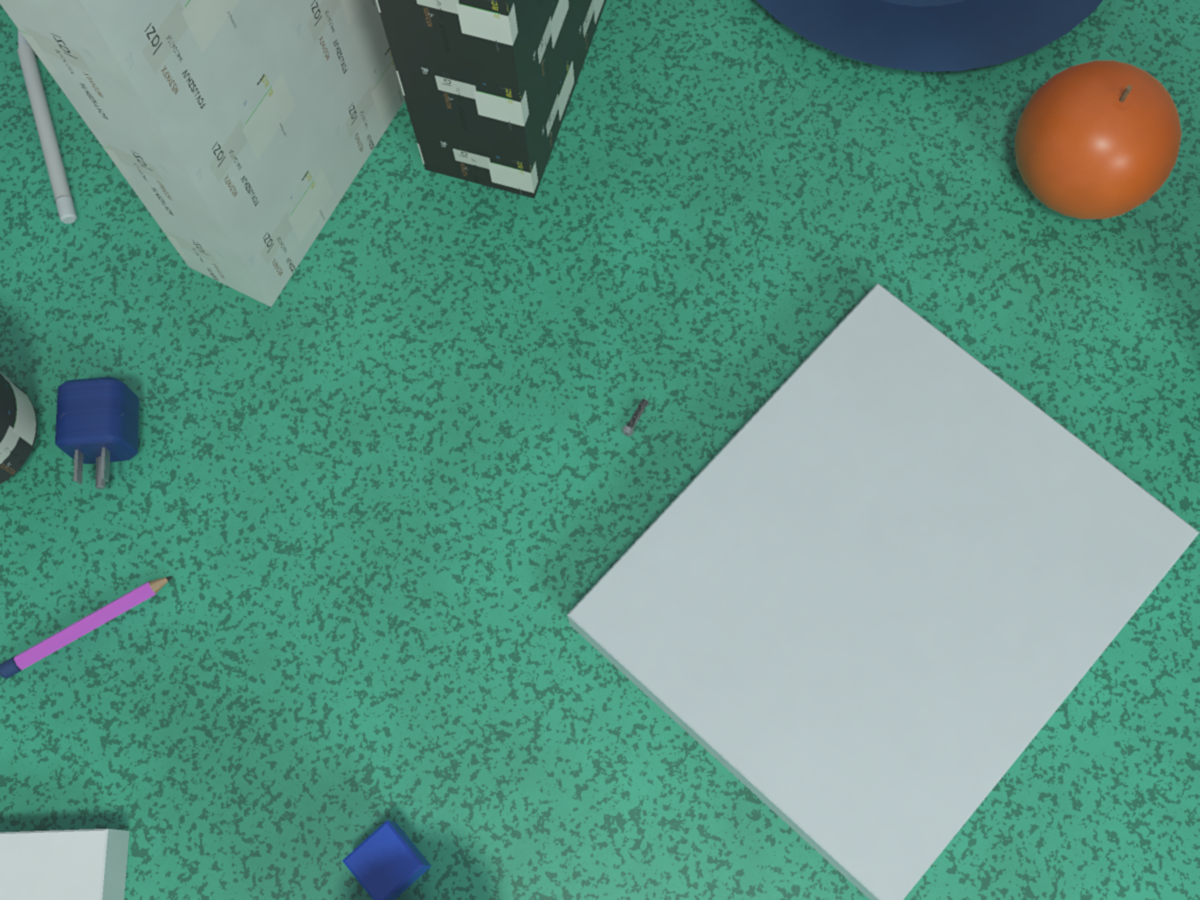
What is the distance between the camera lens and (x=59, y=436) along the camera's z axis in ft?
2.001

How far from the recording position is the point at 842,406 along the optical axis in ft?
2.013

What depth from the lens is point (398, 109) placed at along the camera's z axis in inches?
27.46

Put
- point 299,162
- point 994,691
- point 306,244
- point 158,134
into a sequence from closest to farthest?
point 158,134
point 994,691
point 299,162
point 306,244

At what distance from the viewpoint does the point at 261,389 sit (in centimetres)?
65.0

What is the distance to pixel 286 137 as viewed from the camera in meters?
0.601

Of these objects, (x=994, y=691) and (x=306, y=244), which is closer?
(x=994, y=691)

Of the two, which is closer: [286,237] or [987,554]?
[987,554]

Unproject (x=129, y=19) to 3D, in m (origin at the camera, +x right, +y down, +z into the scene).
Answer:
(-0.166, -0.152, 0.462)

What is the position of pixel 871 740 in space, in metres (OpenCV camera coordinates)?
(0.117, 0.125, 0.565)

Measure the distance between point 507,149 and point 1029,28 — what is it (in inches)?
11.25

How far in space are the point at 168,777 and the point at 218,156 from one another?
0.277m

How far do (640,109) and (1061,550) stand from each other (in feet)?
1.023

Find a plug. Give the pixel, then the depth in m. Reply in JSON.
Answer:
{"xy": [97, 424], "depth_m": 0.610}

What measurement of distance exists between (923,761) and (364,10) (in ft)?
1.395

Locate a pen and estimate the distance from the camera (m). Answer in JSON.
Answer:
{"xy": [46, 131], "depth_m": 0.691}

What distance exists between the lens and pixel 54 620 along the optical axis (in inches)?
24.23

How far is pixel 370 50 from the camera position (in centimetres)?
63.9

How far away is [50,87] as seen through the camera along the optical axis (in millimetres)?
709
